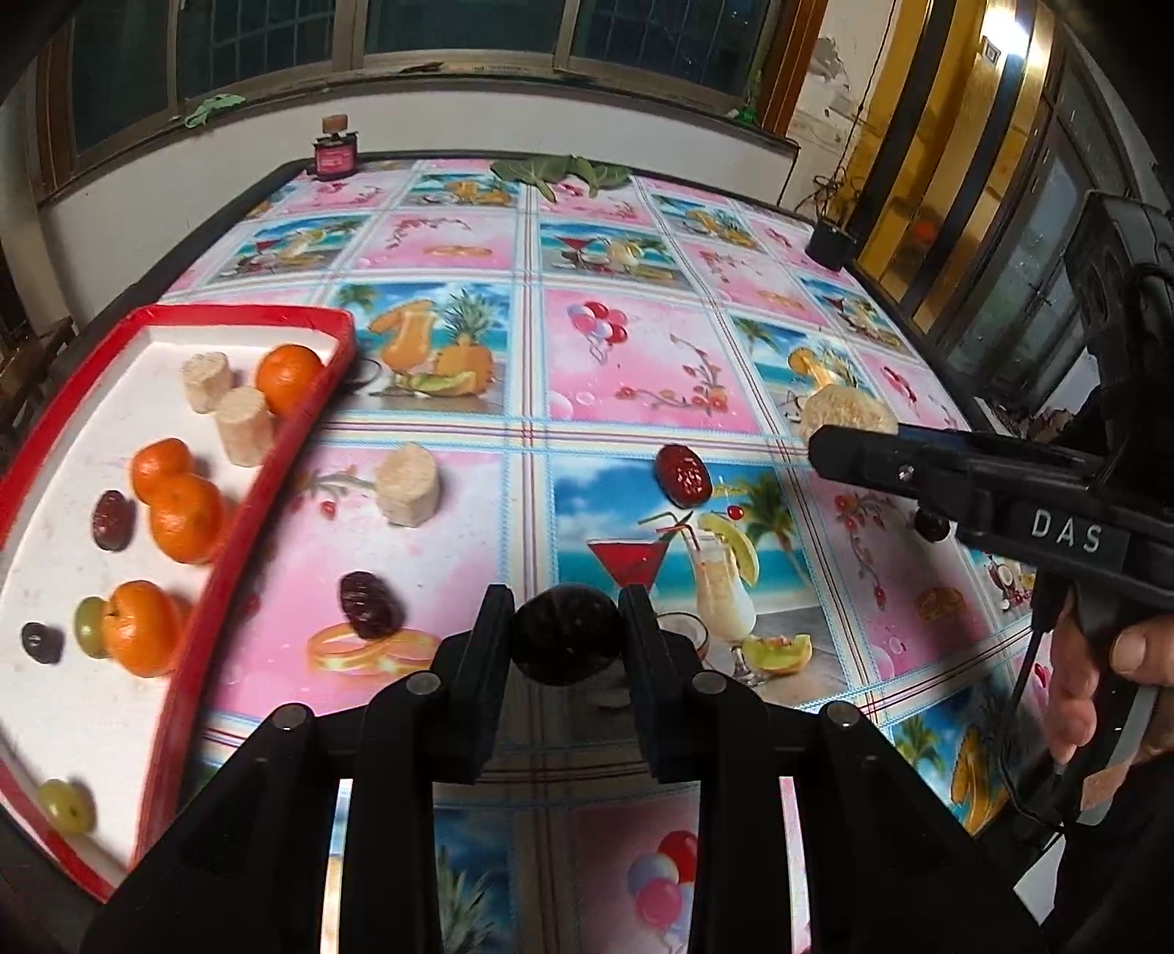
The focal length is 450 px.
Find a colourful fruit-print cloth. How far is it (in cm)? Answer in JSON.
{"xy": [646, 368], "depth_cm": 26.2}
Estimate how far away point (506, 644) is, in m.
0.104
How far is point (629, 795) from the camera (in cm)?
12.6
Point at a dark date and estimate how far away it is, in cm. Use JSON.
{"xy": [371, 606], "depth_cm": 13.9}
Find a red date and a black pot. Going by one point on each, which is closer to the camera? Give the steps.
Red date: pixel (683, 475), depth: about 19.5 cm
Black pot: pixel (831, 243), depth: about 45.8 cm
Compare the depths: 19.5 < 45.8
Answer: red date
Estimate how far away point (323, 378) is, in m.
0.181
